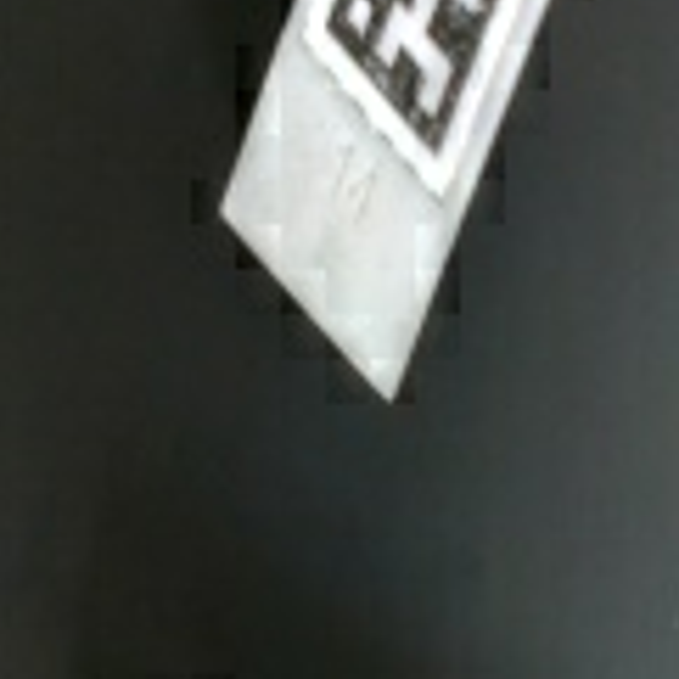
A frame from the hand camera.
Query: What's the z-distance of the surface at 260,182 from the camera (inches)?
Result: approximately 5.1 in
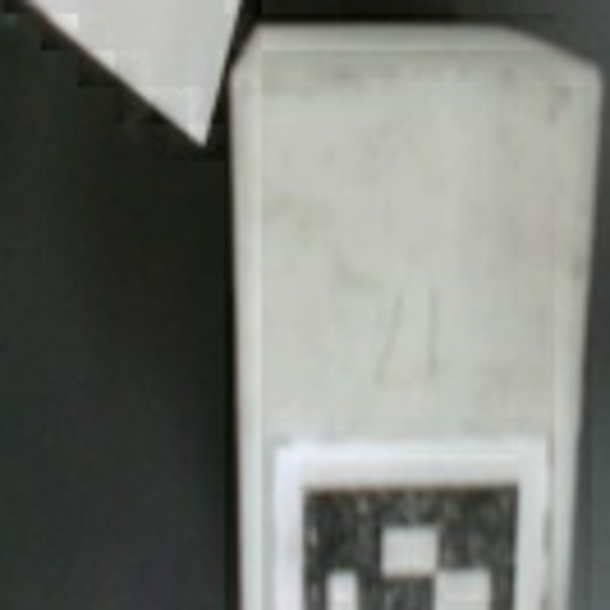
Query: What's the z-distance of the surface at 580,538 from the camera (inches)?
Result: approximately 4.3 in
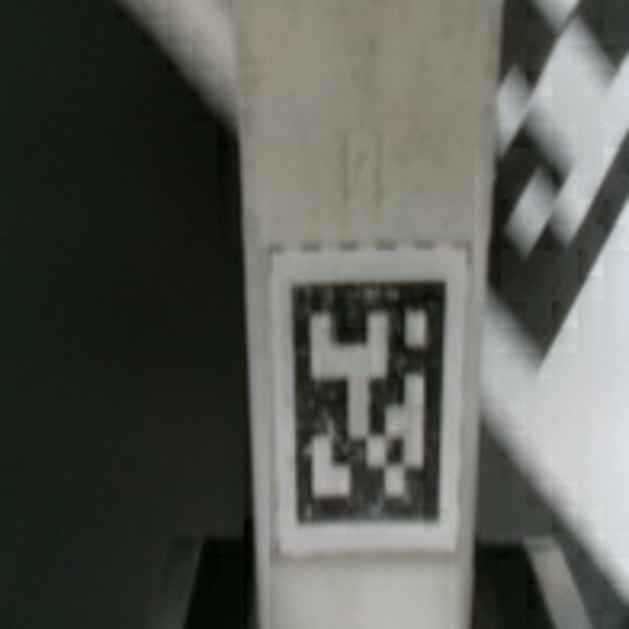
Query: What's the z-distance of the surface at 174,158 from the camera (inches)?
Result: approximately 4.3 in
